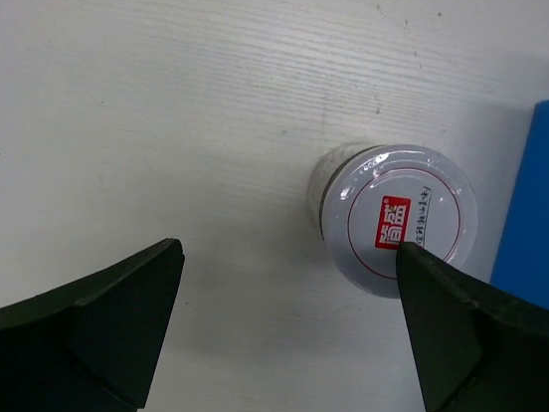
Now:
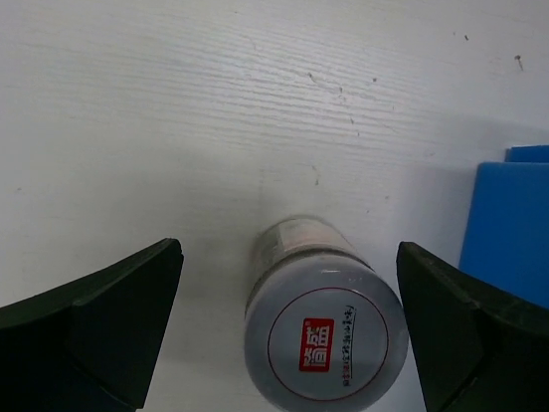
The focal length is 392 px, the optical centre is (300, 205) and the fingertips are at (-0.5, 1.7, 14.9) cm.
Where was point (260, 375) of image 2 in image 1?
[341, 260]
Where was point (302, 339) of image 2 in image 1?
[380, 217]
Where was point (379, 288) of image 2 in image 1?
[454, 171]
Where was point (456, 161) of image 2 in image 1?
[514, 99]
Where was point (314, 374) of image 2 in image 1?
[389, 251]
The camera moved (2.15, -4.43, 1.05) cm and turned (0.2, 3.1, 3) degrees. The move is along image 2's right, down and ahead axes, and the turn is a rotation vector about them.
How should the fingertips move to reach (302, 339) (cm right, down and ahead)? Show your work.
Same point in image 1: (380, 217)
Lens distortion: small
Without the rotation = (380, 217) rotated by (-0.2, -3.1, -3) degrees = (359, 215)
Shift in y = 215 - 339 = -124 px
Pixels from centre = 215 - 205 = 10 px
Depth = (focal length × move down - pixels from centre × move ahead) / shift = (392 × (-4.43) - 10 × 1.05) / (-124) = (-1736.56 - 10.5) / (-124) = -1747.06 / (-124) = 14.1 cm
Right of the camera = (x - centre x) × depth / focal length = (302 - 300) × 14.1 / 392 = 0.1 cm
Down from the camera = (y - centre y) × depth / focal length = (339 - 205) × 14.1 / 392 = 4.8 cm
From the fingertips = (right, down, depth) - fingertips = (0.1, 4.8, 14.1) - (-0.5, 1.7, 14.9) = (0.6, 3.1, -0.8) cm
Between the fingers? maybe
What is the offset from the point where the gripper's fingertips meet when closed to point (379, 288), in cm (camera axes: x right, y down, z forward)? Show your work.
Same point in image 1: (454, 171)
Lens distortion: small
Without the rotation = (454, 171) rotated by (-0.2, -3.1, -3) degrees = (428, 166)
Shift in y = 166 - 288 = -122 px
Pixels from centre = 166 - 205 = -39 px
Depth = (focal length × move down - pixels from centre × move ahead) / shift = (392 × (-4.43) - (-39) × 1.05) / (-122) = (-1736.56 - (-40.95)) / (-122) = -1695.61 / (-122) = 13.9 cm
Right of the camera = (x - centre x) × depth / focal length = (379 - 300) × 13.9 / 392 = 2.8 cm
Down from the camera = (y - centre y) × depth / focal length = (288 - 205) × 13.9 / 392 = 2.9 cm
From the fingertips = (right, down, depth) - fingertips = (2.8, 2.9, 13.9) - (-0.5, 1.7, 14.9) = (3.3, 1.2, -1.0) cm
Between the fingers? maybe
